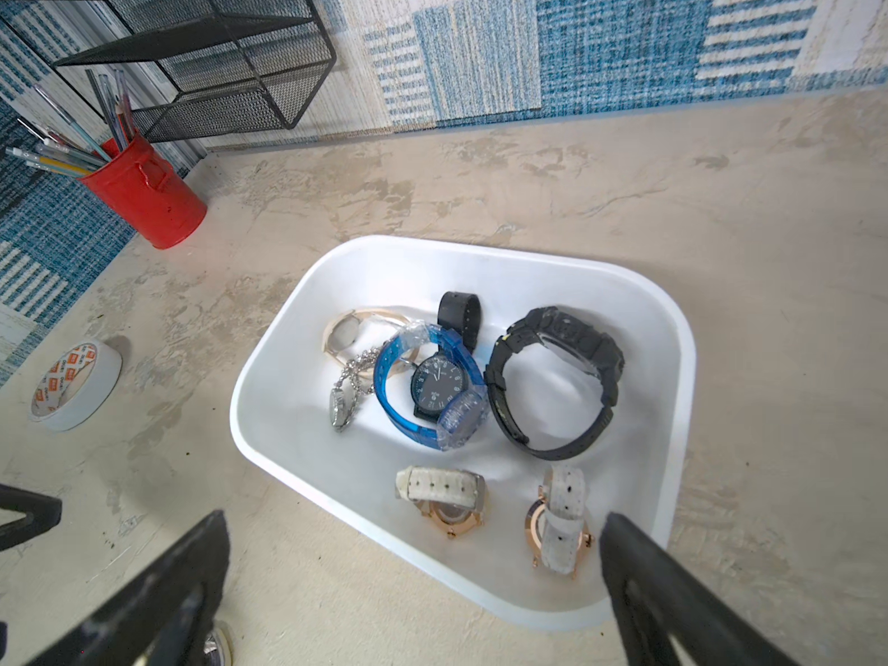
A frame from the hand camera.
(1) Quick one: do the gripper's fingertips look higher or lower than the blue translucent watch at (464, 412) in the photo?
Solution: In the photo, the gripper's fingertips appear lower than the blue translucent watch at (464, 412).
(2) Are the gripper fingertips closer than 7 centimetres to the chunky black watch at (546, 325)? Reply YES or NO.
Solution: NO.
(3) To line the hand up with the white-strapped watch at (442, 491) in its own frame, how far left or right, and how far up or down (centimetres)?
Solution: Go 1.2 centimetres to the right and 5.7 centimetres down.
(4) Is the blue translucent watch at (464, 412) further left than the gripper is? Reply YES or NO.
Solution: NO.
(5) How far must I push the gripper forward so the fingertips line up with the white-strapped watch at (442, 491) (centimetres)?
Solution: Estimated 6.5 centimetres.
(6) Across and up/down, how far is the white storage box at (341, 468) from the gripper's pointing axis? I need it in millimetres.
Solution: The in-plane displacement from the gripper axis to the white storage box at (341, 468) amounts to 53 millimetres to the left and 113 millimetres down.
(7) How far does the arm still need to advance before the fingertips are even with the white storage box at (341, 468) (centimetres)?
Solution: 13.2 centimetres along the approach axis.
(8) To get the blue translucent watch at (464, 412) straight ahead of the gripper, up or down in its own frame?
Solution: The gripper should go down.
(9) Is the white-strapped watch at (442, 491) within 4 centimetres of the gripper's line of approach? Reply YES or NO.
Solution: NO.
